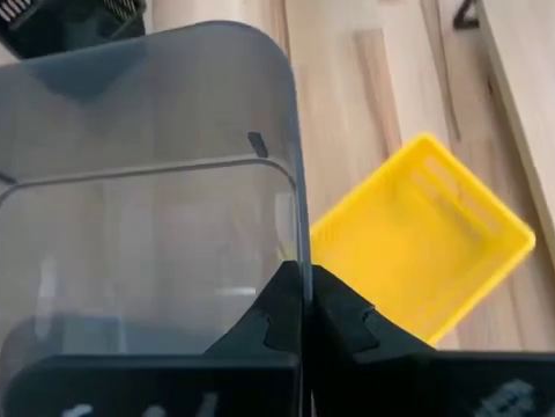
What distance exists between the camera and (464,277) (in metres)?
0.318

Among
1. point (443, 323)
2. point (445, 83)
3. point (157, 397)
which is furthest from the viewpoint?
point (445, 83)

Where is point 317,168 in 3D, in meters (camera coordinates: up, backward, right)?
(0.037, -0.349, 0.037)

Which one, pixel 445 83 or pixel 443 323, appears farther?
pixel 445 83

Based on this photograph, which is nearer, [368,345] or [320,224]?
[368,345]

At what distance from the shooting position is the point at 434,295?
320mm

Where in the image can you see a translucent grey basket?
(108, 232)

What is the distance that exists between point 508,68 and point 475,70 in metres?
0.030

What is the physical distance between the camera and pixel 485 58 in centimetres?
36.5

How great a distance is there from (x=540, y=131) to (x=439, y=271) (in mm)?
152

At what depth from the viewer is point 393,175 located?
32.6 cm

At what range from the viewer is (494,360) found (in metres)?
0.035

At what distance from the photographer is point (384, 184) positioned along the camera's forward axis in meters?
0.335

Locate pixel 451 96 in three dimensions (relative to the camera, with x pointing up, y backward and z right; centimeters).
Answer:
(10.6, -36.0, 16.6)

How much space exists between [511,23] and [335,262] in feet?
0.894

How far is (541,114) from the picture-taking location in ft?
1.092

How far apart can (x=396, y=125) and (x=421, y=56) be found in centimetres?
7.8

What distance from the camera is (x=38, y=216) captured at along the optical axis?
0.784 feet
